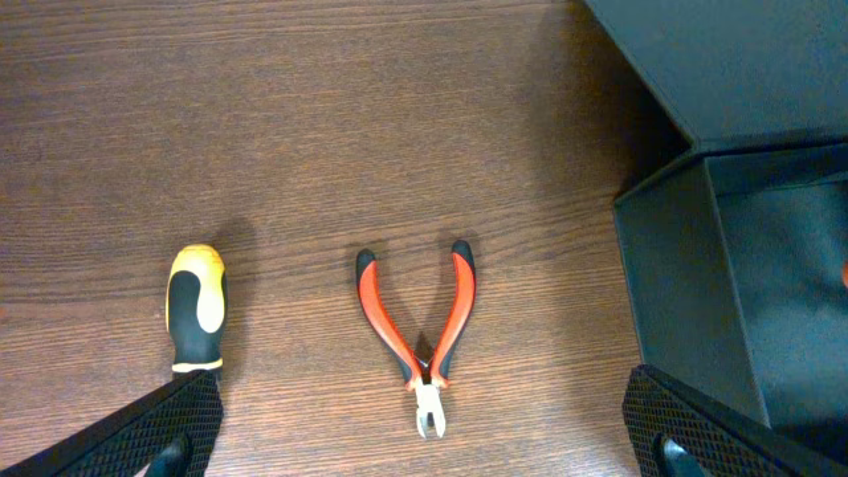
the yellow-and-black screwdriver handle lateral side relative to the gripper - Left.
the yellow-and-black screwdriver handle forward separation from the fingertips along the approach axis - 11 cm.
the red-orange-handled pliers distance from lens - 24 cm.
